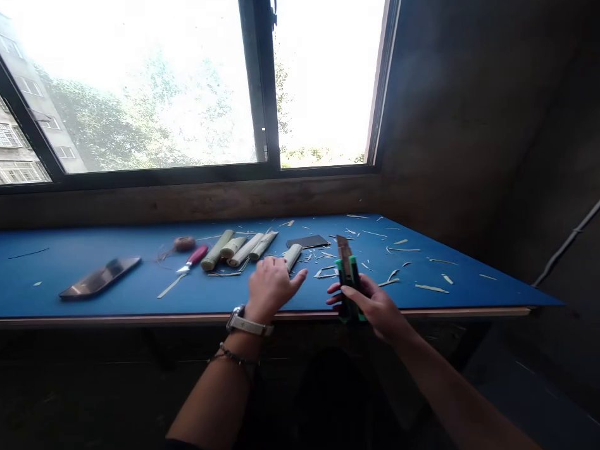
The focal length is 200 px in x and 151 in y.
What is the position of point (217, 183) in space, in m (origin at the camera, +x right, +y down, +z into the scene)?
(-0.364, -0.245, 0.827)

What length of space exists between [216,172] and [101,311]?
2.339 ft

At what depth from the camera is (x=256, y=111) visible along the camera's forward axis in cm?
72.6

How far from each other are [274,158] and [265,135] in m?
0.123

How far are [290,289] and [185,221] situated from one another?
795 mm

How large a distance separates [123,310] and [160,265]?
0.166 m

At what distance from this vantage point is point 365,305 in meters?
0.275

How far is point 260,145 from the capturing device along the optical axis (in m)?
0.809

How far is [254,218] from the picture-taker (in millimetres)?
909

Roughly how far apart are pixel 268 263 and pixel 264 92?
0.785 m

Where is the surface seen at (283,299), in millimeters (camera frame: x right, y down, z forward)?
(-26, 145, 290)

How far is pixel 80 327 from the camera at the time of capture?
31.7 centimetres

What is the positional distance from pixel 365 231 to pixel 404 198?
0.357m

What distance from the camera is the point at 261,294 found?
28.5 centimetres

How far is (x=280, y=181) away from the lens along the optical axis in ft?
2.851

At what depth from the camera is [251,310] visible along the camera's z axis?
0.266m

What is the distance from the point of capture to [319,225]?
2.572ft

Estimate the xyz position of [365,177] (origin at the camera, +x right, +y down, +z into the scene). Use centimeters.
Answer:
(26.4, -26.2, 87.4)
